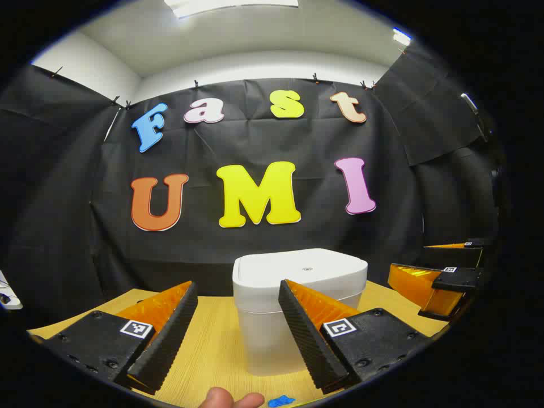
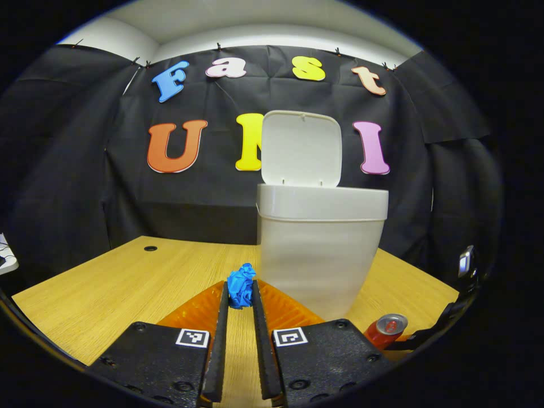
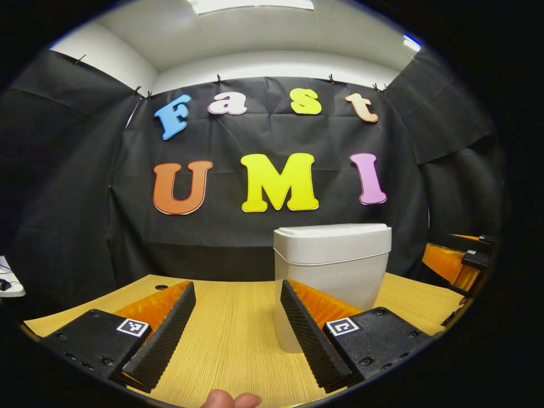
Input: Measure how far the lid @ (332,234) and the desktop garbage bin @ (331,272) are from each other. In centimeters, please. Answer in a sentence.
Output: Going straight from the lid @ (332,234) to the desktop garbage bin @ (331,272) covers 5.7 cm.
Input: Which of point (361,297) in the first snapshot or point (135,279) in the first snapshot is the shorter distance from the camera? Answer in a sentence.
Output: Of point (361,297) in the first snapshot and point (135,279) in the first snapshot, the one in front from the camera's view is point (361,297) in the first snapshot.
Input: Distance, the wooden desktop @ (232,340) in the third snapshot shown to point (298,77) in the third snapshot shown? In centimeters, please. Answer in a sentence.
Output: A straight line from the wooden desktop @ (232,340) in the third snapshot shown to point (298,77) in the third snapshot shown would be 143.1 cm long.
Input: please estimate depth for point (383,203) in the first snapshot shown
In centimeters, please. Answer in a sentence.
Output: Measured from the camera, point (383,203) in the first snapshot shown is 73.6 cm away.
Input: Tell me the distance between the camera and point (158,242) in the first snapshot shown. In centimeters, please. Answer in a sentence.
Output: Looking through the camera, point (158,242) in the first snapshot shown is about 63.7 cm away.
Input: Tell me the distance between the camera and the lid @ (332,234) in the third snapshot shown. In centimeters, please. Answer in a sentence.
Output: Relative to the camera, the lid @ (332,234) in the third snapshot shown sits at a depth of 21.8 cm.
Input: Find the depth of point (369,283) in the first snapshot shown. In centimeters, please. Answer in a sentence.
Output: Measured from the camera, point (369,283) in the first snapshot shown is 61.2 cm away.
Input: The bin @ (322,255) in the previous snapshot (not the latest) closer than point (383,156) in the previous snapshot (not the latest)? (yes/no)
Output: Yes.
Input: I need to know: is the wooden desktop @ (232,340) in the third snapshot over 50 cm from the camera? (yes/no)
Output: No.
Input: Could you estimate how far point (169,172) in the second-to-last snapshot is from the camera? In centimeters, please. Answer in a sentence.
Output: The range from the camera to point (169,172) in the second-to-last snapshot is 68.3 cm.
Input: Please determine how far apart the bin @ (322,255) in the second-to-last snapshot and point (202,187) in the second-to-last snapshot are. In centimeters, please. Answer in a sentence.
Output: The straight-line distance between the bin @ (322,255) in the second-to-last snapshot and point (202,187) in the second-to-last snapshot is 62.0 cm.
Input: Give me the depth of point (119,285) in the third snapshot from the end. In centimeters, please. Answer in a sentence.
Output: Point (119,285) in the third snapshot from the end has a depth from the camera of 55.5 cm.
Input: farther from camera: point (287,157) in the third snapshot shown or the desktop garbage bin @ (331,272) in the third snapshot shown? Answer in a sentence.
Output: Measured from the camera, the farther of point (287,157) in the third snapshot shown and the desktop garbage bin @ (331,272) in the third snapshot shown is point (287,157) in the third snapshot shown.
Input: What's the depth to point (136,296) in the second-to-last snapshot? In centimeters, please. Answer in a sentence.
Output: Judging by eye, point (136,296) in the second-to-last snapshot is 25.5 cm from the camera.
